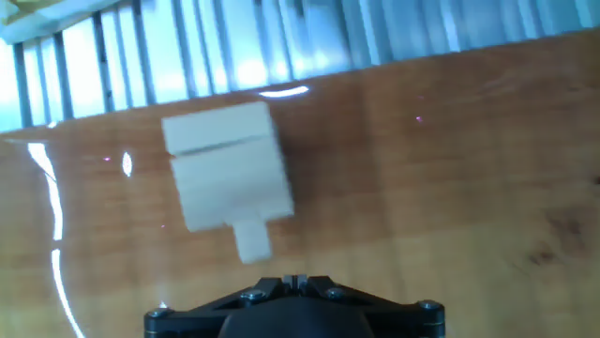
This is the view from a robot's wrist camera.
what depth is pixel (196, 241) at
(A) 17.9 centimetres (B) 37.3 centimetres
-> (B)
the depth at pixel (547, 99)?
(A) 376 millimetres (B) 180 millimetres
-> (A)
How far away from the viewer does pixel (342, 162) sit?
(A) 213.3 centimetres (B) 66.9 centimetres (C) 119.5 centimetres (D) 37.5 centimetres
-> (D)
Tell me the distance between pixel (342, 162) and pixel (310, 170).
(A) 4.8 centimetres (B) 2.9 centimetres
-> (B)
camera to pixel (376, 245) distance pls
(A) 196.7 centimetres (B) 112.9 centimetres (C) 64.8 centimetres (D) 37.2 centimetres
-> (D)
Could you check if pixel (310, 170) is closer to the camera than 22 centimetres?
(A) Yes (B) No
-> (B)
